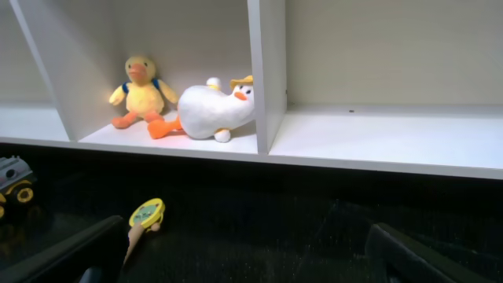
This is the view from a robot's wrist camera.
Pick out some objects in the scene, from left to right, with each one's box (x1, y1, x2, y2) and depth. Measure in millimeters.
- gray toy truck: [0, 156, 36, 220], 400 mm
- yellow duck plush toy: [109, 57, 178, 129], 455 mm
- white duck plush toy: [148, 75, 255, 142], 347 mm

